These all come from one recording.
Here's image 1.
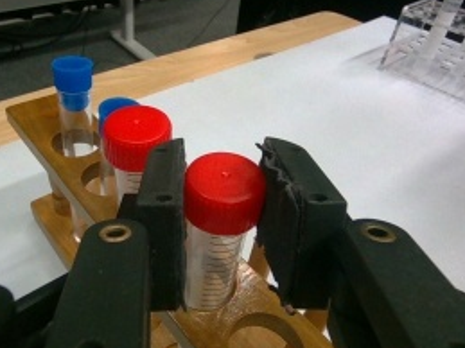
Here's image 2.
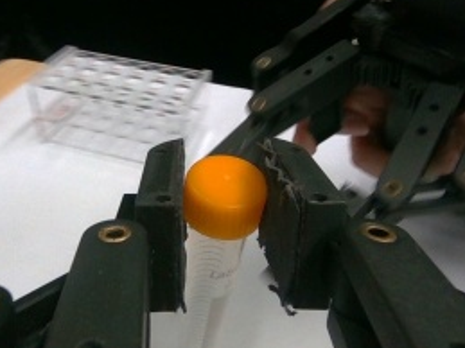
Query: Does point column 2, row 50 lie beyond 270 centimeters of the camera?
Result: no
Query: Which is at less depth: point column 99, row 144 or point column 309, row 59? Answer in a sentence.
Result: Point column 309, row 59 is closest.
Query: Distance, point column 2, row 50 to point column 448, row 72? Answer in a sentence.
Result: My estimate is 152.6 centimeters.
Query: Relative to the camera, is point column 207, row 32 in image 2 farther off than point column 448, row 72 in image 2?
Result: yes
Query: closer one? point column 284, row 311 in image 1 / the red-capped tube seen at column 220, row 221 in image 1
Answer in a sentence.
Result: The red-capped tube seen at column 220, row 221 in image 1 is closest.
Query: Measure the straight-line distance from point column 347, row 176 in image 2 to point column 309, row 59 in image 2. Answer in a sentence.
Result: It's about 24.2 centimeters.
